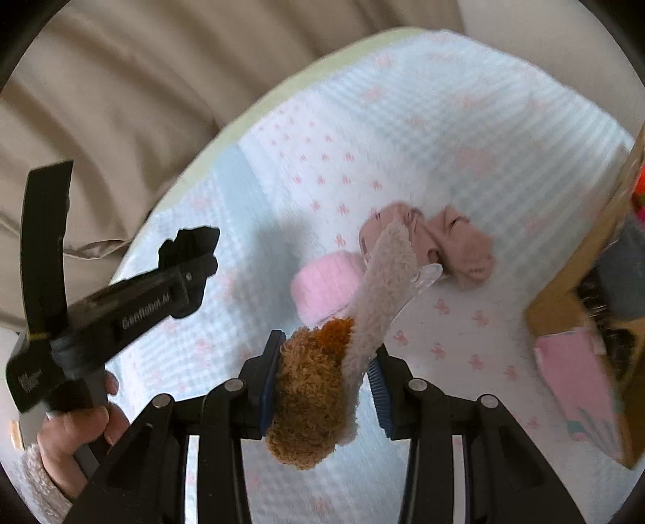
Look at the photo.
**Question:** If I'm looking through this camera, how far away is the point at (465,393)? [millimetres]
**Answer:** It's 170 millimetres away.

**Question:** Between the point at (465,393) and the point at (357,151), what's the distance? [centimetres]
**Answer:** Best guess: 28.5 centimetres.

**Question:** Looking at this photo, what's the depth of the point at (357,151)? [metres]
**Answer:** 0.278 metres or so.

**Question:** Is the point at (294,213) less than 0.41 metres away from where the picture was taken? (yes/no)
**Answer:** yes

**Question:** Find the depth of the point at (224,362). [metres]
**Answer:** Roughly 0.284 metres from the viewpoint.

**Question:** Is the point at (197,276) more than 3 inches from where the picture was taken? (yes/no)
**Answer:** yes

